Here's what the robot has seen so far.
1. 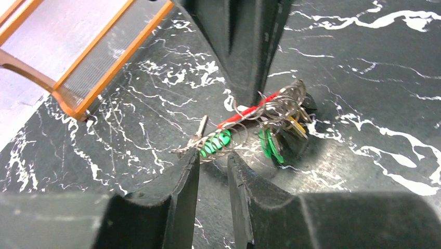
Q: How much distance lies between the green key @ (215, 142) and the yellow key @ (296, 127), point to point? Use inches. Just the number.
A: 3.4
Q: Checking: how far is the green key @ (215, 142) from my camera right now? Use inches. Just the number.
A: 9.8
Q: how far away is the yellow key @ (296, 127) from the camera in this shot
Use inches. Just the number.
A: 8.1
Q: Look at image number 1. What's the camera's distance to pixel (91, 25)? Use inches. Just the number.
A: 22.5
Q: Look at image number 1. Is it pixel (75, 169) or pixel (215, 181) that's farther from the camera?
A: pixel (75, 169)
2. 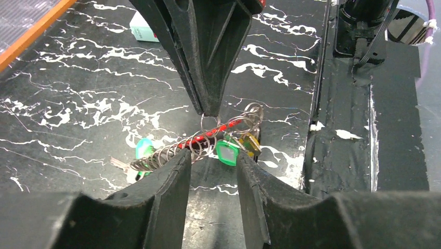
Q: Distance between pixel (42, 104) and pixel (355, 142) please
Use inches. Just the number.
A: 16.7
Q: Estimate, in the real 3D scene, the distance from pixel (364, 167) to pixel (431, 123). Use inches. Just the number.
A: 4.3
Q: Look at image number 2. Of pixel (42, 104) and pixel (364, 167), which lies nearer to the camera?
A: pixel (364, 167)
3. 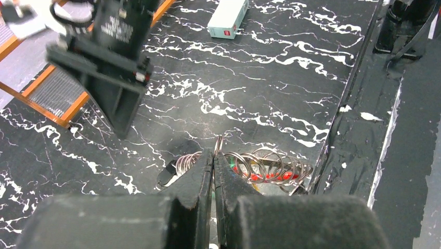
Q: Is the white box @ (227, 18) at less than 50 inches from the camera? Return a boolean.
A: True
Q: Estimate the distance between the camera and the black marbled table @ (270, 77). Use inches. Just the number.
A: 16.2
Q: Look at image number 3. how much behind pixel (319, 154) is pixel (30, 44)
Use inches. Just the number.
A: 7.6
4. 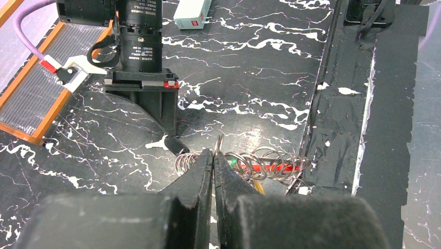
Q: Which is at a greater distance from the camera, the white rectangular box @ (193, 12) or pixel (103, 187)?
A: white rectangular box @ (193, 12)
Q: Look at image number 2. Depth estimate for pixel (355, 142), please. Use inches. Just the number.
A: 10.5
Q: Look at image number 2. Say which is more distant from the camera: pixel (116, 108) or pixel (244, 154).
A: pixel (116, 108)
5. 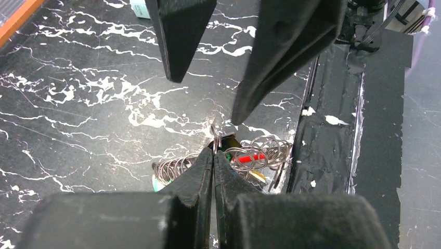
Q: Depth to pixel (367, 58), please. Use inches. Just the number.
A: 12.8
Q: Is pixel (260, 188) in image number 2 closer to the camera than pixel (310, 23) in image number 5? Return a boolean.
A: True
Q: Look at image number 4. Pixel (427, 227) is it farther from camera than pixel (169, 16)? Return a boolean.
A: False
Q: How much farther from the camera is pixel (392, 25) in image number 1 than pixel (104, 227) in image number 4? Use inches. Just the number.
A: 7.6
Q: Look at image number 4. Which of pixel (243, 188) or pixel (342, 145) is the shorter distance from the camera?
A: pixel (243, 188)
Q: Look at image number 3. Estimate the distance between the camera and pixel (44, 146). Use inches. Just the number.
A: 18.0
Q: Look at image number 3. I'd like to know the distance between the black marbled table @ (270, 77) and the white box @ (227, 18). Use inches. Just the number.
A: 6.8
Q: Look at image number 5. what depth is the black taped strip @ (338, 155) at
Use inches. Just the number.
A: 10.8
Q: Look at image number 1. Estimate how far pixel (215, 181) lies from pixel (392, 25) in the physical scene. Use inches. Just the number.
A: 9.4
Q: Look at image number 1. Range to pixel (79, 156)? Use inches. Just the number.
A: 14.7
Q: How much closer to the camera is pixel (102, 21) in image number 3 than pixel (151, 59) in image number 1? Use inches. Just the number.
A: 6.7
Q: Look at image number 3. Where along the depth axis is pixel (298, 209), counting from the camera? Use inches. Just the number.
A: 1.2
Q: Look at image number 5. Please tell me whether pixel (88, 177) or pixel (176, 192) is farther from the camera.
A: pixel (88, 177)
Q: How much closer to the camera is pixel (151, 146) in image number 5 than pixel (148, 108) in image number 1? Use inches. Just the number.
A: 2.4
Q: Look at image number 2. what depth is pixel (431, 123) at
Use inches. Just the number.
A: 10.6
